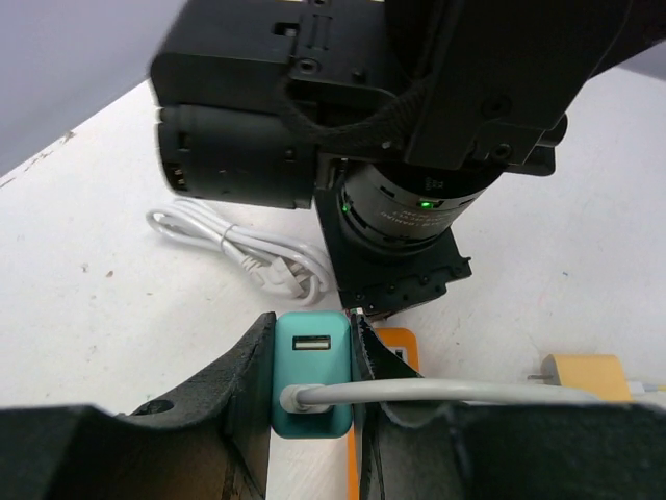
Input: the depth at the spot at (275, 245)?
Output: approximately 32.9 cm
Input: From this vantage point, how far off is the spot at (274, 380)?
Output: approximately 11.3 cm
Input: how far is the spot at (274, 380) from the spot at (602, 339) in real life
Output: approximately 29.2 cm
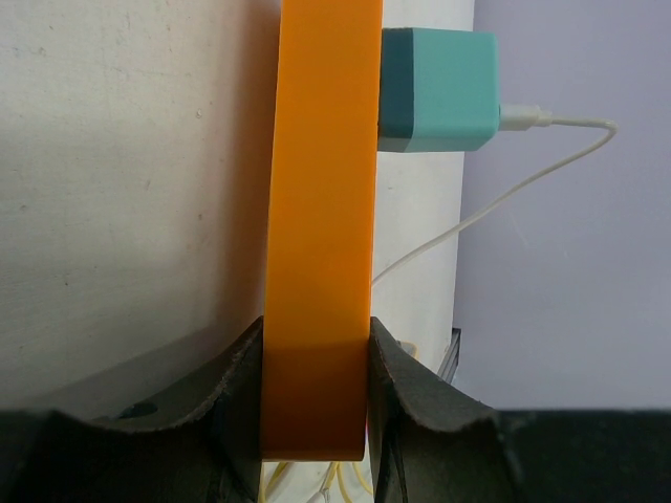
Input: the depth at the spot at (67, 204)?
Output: approximately 8.9 cm
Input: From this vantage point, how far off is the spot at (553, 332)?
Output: approximately 70.1 cm
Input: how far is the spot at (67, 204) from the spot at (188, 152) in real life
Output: approximately 3.9 cm
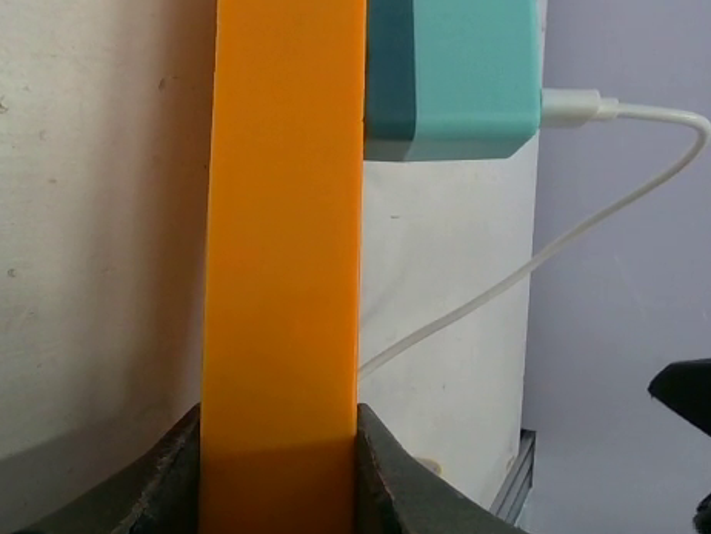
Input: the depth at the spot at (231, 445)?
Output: approximately 11.4 cm
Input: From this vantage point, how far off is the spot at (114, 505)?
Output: approximately 8.1 cm
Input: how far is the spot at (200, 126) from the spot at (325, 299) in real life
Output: approximately 6.9 cm
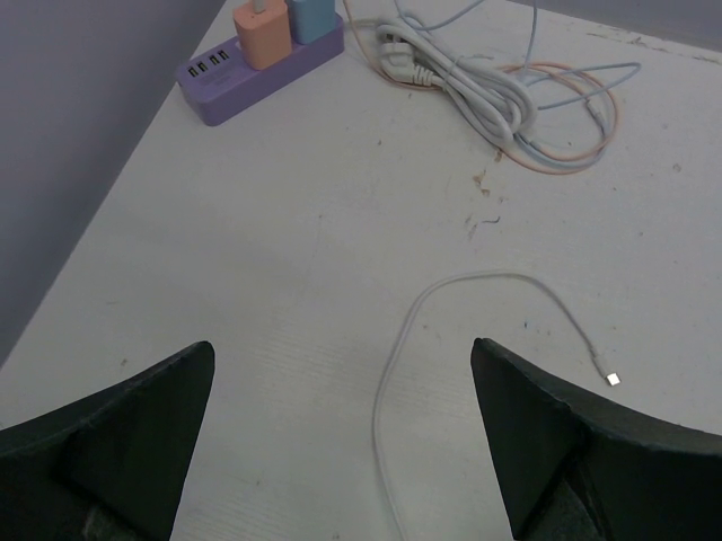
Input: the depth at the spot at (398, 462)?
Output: approximately 29.8 cm
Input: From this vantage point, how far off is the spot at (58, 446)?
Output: approximately 7.1 cm
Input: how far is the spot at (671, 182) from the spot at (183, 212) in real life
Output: approximately 42.5 cm
